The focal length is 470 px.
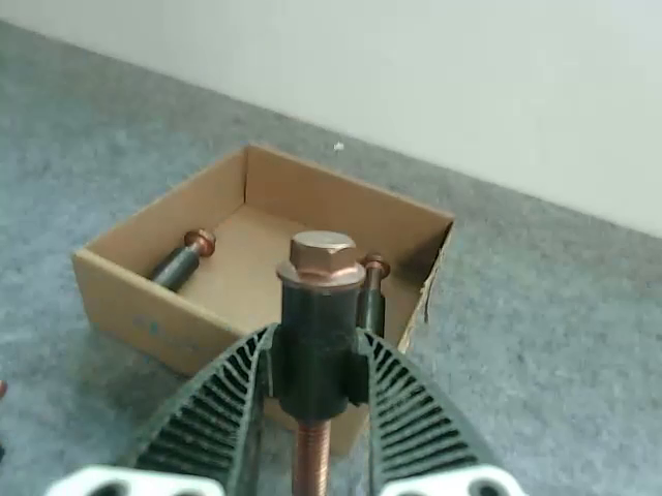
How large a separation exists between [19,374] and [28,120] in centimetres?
28.2

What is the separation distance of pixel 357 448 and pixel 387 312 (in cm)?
9.3

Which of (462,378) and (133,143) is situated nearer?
(462,378)

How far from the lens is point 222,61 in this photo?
496mm

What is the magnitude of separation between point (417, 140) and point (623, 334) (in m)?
0.249

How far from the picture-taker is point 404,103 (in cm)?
44.7

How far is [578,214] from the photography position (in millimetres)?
437

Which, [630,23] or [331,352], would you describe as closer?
[331,352]

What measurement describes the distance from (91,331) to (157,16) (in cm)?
38.7

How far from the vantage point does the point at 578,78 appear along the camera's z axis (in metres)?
0.383

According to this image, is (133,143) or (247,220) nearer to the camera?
(247,220)

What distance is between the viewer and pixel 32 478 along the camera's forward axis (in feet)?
0.615

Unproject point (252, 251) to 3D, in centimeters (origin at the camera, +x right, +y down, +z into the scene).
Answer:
(-6.1, 0.2, 31.6)

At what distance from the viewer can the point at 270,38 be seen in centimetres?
46.1

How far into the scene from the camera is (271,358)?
0.367 feet

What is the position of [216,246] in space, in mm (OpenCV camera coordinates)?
(-85, -1, 314)

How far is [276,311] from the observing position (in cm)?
27.8
